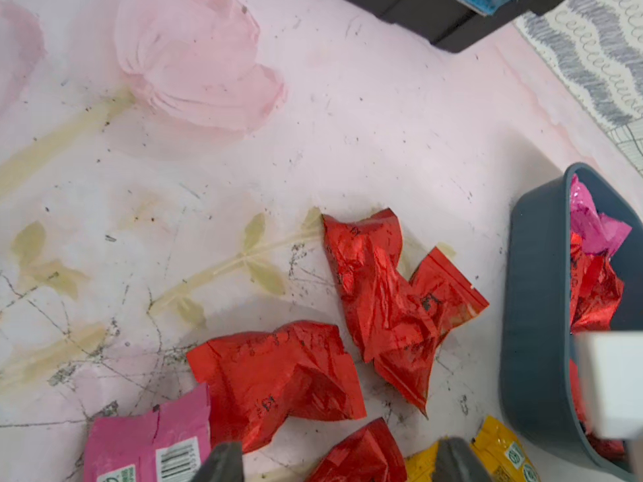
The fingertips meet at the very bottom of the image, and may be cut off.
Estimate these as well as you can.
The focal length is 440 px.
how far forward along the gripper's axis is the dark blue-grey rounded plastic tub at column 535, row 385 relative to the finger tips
About 179 millimeters along the axis.
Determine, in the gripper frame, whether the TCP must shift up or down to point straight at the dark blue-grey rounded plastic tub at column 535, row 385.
The gripper should go down.
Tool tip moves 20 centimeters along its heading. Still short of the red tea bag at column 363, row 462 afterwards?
nope
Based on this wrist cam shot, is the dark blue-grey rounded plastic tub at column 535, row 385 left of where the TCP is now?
nope
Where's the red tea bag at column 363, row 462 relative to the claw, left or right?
Right.
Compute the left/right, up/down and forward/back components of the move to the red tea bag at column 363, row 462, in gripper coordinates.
It's 13 millimeters right, 143 millimeters down and 103 millimeters forward in the gripper's frame.
